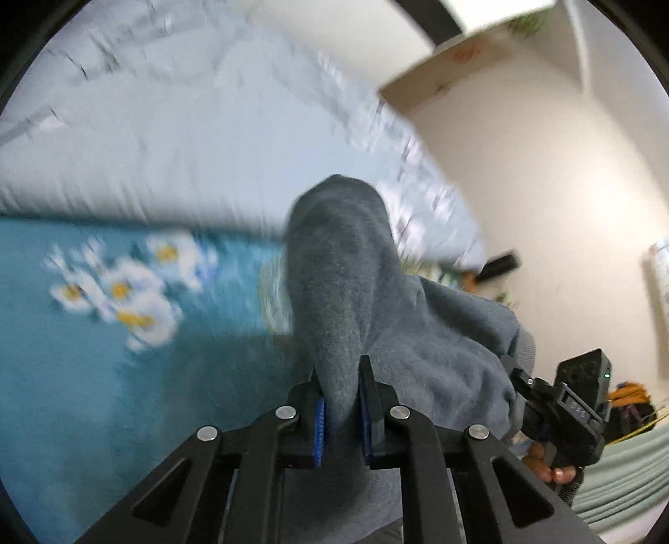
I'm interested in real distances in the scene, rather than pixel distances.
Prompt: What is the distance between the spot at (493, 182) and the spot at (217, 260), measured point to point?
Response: 2.333 meters

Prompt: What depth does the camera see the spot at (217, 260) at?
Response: 0.304 meters

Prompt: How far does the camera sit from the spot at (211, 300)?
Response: 0.285 meters

